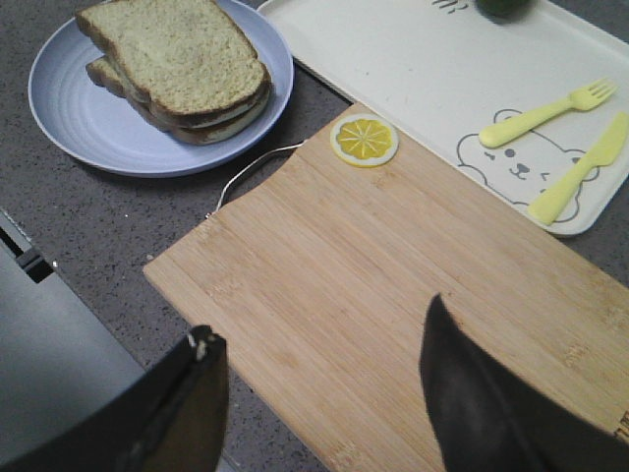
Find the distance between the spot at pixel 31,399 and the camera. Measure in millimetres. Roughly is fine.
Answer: 1098 mm
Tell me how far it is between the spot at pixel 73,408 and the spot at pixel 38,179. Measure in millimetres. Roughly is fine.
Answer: 879 mm
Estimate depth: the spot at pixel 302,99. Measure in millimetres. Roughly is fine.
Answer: 462 mm
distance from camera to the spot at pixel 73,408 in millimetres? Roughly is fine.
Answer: 1093 mm
